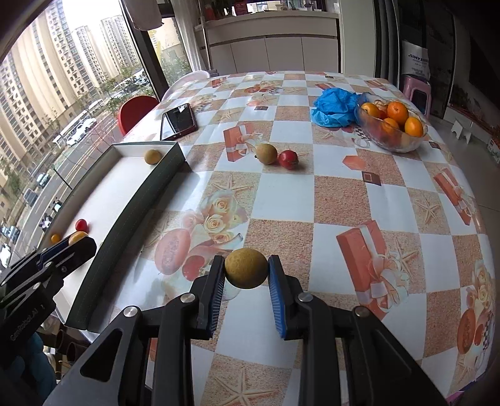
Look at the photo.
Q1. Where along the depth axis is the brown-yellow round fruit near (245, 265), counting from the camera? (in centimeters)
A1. 10.6 cm.

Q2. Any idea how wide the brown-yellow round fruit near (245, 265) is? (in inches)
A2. 1.0 in.

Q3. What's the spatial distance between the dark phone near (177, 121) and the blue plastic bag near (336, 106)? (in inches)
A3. 12.2 in.

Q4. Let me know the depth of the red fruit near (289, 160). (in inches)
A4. 8.3 in.

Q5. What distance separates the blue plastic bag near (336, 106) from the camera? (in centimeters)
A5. 25.3 cm.

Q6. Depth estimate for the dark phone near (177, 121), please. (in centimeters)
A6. 35.6 cm.

